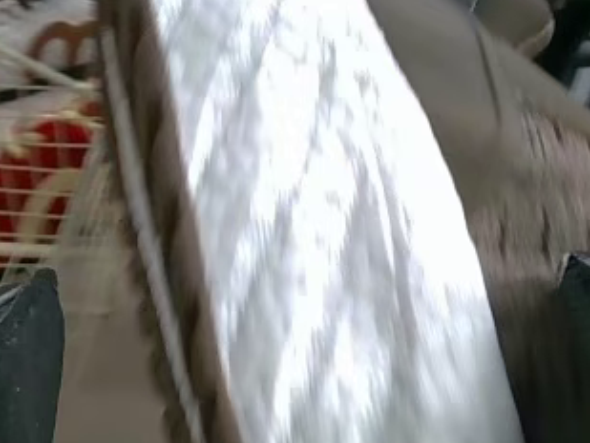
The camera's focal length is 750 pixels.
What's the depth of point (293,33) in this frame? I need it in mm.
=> 112 mm from the camera.
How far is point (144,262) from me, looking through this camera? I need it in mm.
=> Around 95 mm.
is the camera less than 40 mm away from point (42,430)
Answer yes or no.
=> No
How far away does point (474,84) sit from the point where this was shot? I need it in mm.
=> Depth: 127 mm.
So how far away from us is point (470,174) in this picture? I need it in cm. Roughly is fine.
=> Close to 11 cm.
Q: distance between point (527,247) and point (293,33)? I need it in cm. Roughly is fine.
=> 5 cm or so.
